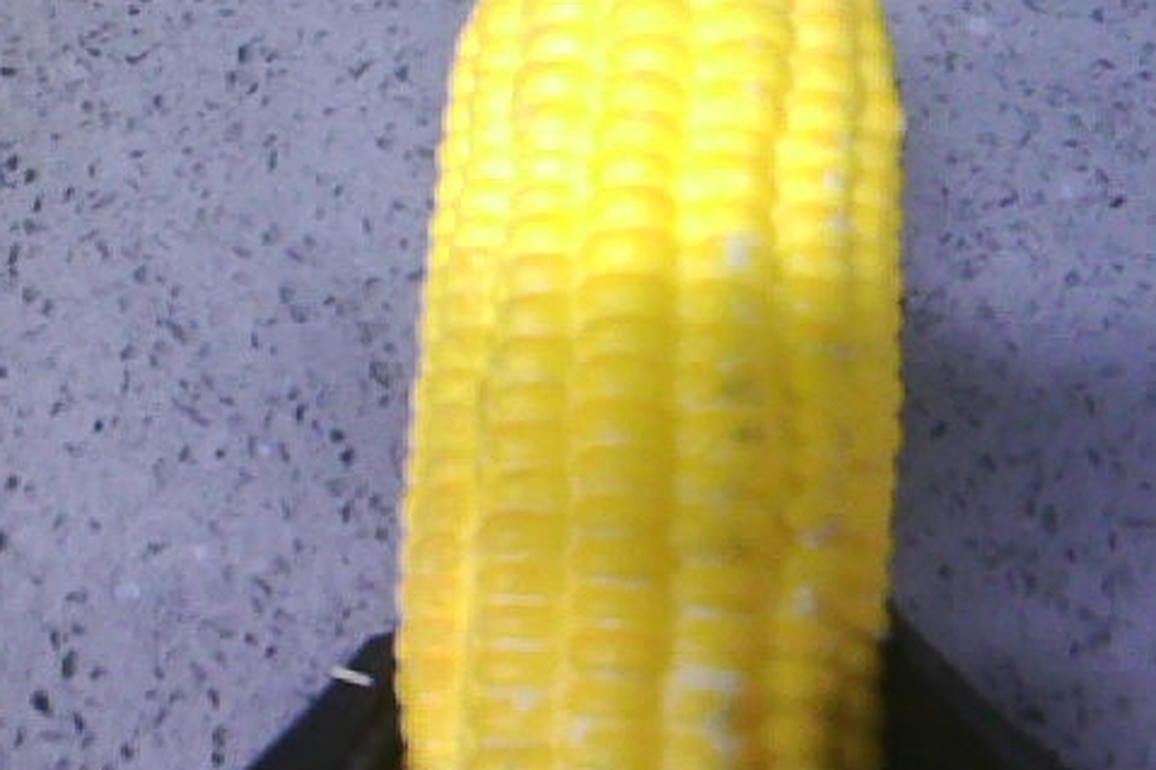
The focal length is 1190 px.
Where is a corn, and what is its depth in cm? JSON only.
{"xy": [655, 430], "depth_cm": 9.1}
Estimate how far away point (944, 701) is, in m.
0.09
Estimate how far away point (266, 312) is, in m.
0.15
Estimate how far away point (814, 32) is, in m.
0.10
